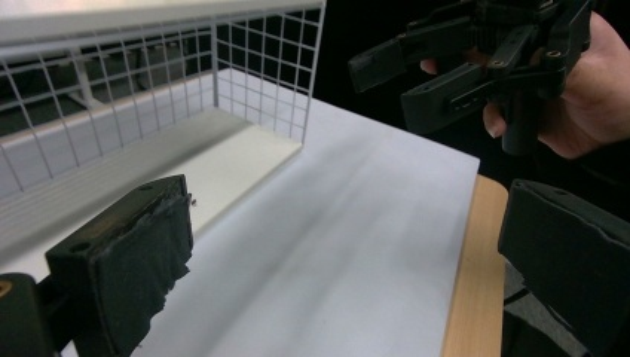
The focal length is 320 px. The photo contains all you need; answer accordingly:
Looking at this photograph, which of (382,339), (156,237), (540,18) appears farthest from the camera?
(382,339)

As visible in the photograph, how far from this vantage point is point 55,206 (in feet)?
0.949

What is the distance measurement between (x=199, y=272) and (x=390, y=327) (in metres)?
0.167

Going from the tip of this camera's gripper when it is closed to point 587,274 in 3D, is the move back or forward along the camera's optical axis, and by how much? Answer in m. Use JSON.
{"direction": "back", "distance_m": 0.048}

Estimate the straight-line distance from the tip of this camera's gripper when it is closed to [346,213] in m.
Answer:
0.258

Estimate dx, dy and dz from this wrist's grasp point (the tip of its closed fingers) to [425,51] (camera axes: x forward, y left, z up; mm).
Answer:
(111, -68, 97)

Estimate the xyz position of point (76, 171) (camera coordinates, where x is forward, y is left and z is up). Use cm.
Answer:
(32.8, 24.5, 0.7)

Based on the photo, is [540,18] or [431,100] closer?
[431,100]

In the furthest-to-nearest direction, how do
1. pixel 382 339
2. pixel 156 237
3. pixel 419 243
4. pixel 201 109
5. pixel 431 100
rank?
pixel 201 109 > pixel 419 243 > pixel 382 339 > pixel 431 100 > pixel 156 237

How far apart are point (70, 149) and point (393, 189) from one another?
0.387 m

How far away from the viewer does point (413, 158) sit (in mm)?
490

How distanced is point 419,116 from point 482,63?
9.9cm

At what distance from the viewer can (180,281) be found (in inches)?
10.51

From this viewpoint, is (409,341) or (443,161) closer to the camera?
(409,341)

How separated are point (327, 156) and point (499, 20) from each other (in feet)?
0.920

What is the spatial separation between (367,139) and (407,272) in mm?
252

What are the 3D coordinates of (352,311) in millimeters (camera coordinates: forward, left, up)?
(273, -32, -112)

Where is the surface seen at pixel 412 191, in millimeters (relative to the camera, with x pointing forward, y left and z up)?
(423, -127, -16)

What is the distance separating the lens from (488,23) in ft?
0.680

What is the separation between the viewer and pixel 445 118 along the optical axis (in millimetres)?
163

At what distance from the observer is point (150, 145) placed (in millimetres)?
386

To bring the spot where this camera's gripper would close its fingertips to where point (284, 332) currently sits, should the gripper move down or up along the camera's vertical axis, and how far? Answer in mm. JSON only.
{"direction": "down", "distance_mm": 111}

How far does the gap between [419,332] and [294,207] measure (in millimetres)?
173

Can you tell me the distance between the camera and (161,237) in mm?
73

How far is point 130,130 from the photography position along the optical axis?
0.415 meters

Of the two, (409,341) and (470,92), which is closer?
(470,92)

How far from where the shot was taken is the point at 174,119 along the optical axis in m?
0.443
